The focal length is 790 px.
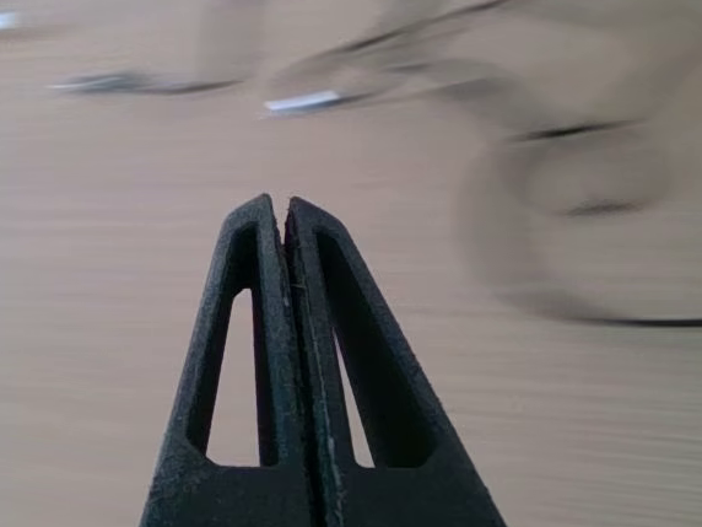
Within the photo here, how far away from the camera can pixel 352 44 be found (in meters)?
0.513

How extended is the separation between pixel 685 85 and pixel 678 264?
0.371 ft

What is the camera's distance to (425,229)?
0.424 meters

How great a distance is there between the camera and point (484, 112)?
462 millimetres

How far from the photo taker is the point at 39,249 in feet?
1.519

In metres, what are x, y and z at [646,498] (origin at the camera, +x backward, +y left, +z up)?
(-0.335, -0.113, -0.091)

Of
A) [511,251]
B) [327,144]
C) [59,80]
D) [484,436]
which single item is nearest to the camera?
[484,436]

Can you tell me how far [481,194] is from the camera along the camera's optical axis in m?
0.430

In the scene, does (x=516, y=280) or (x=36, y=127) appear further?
(x=36, y=127)

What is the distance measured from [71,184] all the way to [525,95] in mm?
278

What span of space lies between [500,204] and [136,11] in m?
0.322

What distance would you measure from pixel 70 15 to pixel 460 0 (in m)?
0.295

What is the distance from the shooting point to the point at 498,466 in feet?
1.149

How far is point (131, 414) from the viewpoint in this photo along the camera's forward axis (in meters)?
0.389

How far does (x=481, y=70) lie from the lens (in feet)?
1.574

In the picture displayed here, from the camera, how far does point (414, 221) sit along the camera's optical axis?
428 millimetres

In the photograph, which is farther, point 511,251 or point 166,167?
point 166,167

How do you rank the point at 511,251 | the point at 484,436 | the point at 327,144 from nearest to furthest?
the point at 484,436, the point at 511,251, the point at 327,144

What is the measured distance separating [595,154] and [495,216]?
6.1cm

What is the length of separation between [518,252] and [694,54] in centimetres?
15.5

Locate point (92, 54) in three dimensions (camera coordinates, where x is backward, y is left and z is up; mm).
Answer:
(-561, 189, 154)

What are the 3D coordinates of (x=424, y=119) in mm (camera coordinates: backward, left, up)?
(-466, -39, 82)
